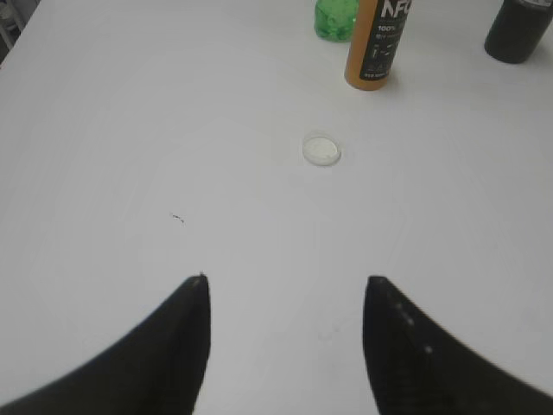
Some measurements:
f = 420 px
Query: In the image, to point at the bottle near x=381, y=17, up or down for the end effector?
Result: up
Query: Is the bottle near x=381, y=17 on the gripper's right or left side?
Result: right
Query: Work out how far the gripper fingertips are from the small white cap near x=321, y=151.
Result: approx. 33.1 cm
